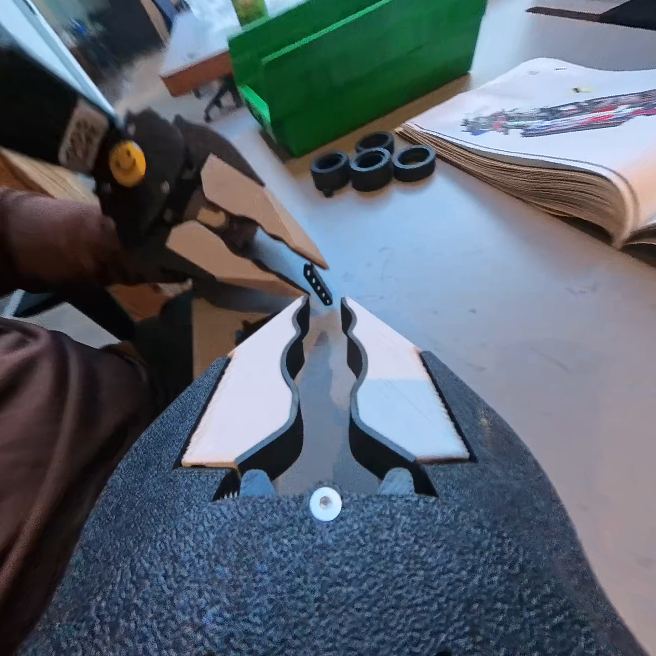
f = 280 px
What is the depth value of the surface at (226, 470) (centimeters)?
6.1

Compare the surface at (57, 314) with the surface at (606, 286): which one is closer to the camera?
surface at (606, 286)

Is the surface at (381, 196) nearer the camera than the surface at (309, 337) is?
No.

